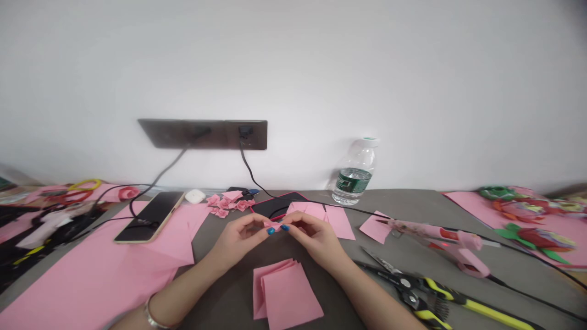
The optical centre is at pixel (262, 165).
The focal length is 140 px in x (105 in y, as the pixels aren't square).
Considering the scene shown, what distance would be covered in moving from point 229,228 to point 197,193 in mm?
193

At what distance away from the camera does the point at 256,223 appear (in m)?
0.288

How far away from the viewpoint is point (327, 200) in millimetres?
389

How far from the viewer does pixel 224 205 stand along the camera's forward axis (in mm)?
366

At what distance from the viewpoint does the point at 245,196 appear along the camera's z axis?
0.403m

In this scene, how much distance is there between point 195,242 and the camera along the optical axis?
0.931 feet

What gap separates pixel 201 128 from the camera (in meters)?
0.285

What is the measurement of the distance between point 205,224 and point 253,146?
0.832 feet

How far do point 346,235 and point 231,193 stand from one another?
0.287m

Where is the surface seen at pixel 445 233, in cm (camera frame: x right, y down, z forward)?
(29.0, 14.4, 22.7)

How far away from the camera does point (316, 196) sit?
1.324ft

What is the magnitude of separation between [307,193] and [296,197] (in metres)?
0.038

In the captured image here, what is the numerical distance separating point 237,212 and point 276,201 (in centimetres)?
15.7

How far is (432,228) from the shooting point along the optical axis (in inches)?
9.30

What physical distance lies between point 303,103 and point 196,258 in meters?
1.407

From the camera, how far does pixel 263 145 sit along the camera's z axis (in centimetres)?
30.9

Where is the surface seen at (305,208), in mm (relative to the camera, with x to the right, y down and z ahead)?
(104, 136, 346)

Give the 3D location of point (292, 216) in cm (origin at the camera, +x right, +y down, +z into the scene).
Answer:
(5.2, 11.8, 24.8)
